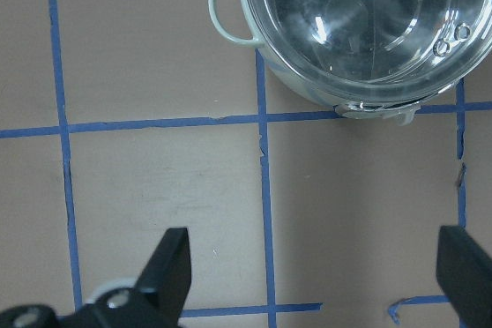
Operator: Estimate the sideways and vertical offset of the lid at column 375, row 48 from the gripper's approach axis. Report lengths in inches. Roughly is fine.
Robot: Right 3 in, up 3 in
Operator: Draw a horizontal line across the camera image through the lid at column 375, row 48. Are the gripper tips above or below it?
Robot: Below
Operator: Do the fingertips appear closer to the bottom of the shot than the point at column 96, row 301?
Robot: No
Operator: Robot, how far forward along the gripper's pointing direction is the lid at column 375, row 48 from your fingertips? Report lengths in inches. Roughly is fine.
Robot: Approx. 12 in
